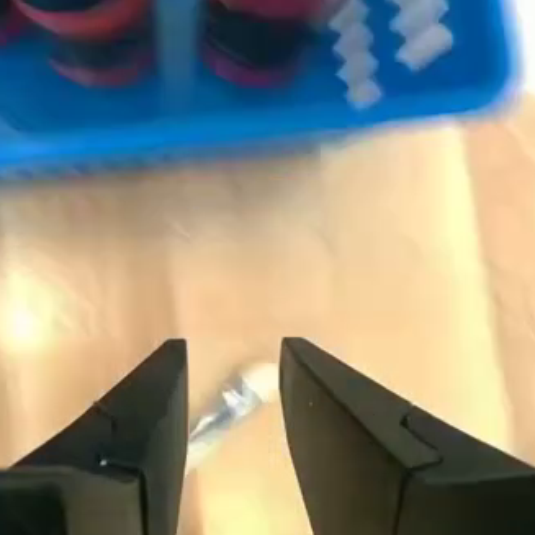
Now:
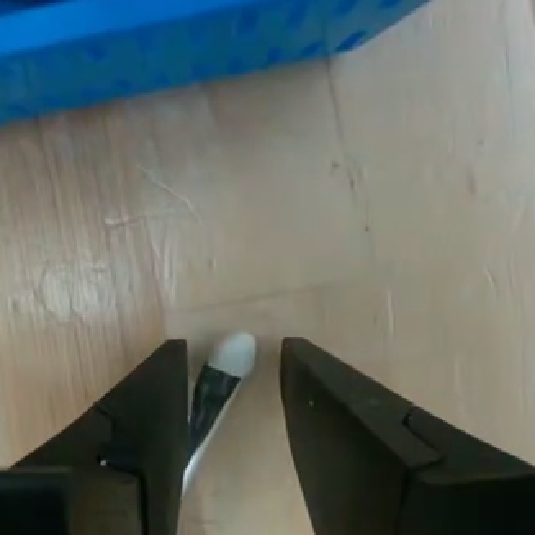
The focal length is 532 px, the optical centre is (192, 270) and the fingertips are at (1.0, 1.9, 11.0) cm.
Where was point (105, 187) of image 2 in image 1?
[138, 232]
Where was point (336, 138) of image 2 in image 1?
[318, 212]
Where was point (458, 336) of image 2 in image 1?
[402, 363]
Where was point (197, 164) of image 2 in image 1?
[212, 220]
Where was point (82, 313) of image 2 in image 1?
[110, 328]
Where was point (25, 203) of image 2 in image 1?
[72, 240]
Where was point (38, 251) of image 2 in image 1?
[80, 278]
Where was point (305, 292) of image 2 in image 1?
[285, 319]
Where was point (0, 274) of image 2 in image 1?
[47, 293]
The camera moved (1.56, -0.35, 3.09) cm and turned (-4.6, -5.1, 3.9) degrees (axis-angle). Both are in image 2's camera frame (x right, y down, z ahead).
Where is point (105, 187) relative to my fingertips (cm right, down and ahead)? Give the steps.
In image 1: (138, 232)
Lens distortion: small
Without the rotation = (138, 232) rotated by (4.6, 5.1, -3.9) degrees = (181, 191)
Shift in x = 181 - 105 = 76 px
Pixels from centre = 181 - 192 = -11 px
Depth = (focal length * move right - pixels from centre * move ahead) / shift = (532 * 1.56 - (-11) * 3.09) / 76 = (829.92 - (-33.99)) / 76 = 863.91 / 76 = 11.4 cm
Right of the camera = (x - centre x) * depth / focal length = (105 - 192) * 11.4 / 532 = -1.9 cm
Down from the camera = (y - centre y) * depth / focal length = (187 - 270) * 11.4 / 532 = -1.8 cm
Offset = (right, down, depth) - fingertips = (-1.9, -1.8, 11.4) - (1.0, 1.9, 11.0) = (-2.9, -3.7, 0.4) cm
Would the fingertips close on that exact spot? no
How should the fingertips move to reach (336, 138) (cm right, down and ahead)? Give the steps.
In image 1: (318, 212)
Lens distortion: small
Without the rotation = (318, 212) rotated by (4.6, 5.1, -3.9) degrees = (365, 156)
Shift in x = 365 - 336 = 29 px
Pixels from centre = 365 - 192 = 173 px
Depth = (focal length * move right - pixels from centre * move ahead) / shift = (532 * 1.56 - 173 * 3.09) / 29 = (829.92 - 534.57) / 29 = 295.35 / 29 = 10.2 cm
Right of the camera = (x - centre x) * depth / focal length = (336 - 192) * 10.2 / 532 = 2.8 cm
Down from the camera = (y - centre y) * depth / focal length = (138 - 270) * 10.2 / 532 = -2.5 cm
Offset = (right, down, depth) - fingertips = (2.8, -2.5, 10.2) - (1.0, 1.9, 11.0) = (1.8, -4.4, -0.8) cm
Would the fingertips close on that exact spot? no
